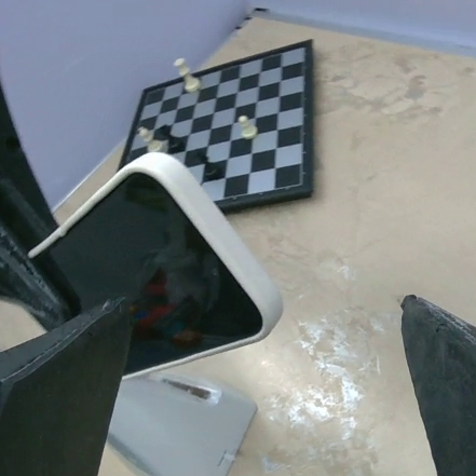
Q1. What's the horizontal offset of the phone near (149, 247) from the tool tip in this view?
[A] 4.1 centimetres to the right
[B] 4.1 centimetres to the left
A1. [B] 4.1 centimetres to the left

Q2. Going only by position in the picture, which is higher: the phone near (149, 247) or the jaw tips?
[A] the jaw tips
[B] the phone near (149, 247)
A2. [B] the phone near (149, 247)

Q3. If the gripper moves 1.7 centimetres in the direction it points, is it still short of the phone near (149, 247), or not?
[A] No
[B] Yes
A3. [B] Yes

